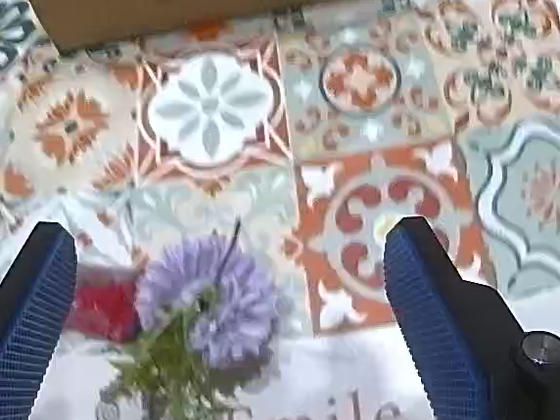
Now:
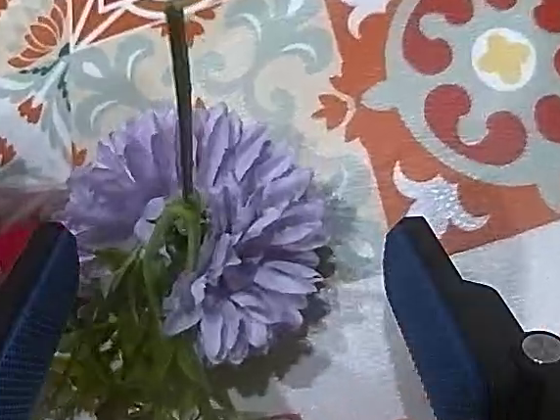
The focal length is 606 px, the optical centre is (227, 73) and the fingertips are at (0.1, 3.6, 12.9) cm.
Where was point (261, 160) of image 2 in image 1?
[250, 268]
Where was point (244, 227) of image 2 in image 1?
[236, 301]
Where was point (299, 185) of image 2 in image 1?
[266, 285]
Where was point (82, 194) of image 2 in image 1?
[153, 274]
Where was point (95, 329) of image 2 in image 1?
[154, 345]
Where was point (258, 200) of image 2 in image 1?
[244, 288]
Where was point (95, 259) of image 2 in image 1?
[158, 309]
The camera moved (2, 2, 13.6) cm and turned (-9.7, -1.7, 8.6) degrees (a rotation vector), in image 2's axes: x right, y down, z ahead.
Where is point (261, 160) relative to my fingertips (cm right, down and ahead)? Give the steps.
In image 1: (250, 268)
Lens distortion: too large to triangulate
Estimated depth ≈ 14.2 cm
Right of the camera = (x − centre x) × depth ÷ focal length = (261 − 227) × 14.2 ÷ 606 = 0.8 cm
Down from the camera = (y − centre y) × depth ÷ focal length = (160 − 73) × 14.2 ÷ 606 = 2.0 cm
Offset = (right, down, depth) − fingertips = (0.8, 2.0, 14.2) − (0.1, 3.6, 12.9) = (0.7, -1.6, 1.3) cm
Would the fingertips close on that exact spot? no
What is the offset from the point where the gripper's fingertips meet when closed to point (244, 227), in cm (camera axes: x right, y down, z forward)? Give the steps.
In image 1: (236, 301)
Lens distortion: too large to triangulate
Estimated depth ≈ 12.9 cm
Right of the camera = (x − centre x) × depth ÷ focal length = (244 − 227) × 12.9 ÷ 606 = 0.4 cm
Down from the camera = (y − centre y) × depth ÷ focal length = (227 − 73) × 12.9 ÷ 606 = 3.3 cm
Offset = (right, down, depth) − fingertips = (0.4, 3.3, 12.9) − (0.1, 3.6, 12.9) = (0.3, -0.3, 0.0) cm
Would the fingertips close on that exact spot? yes
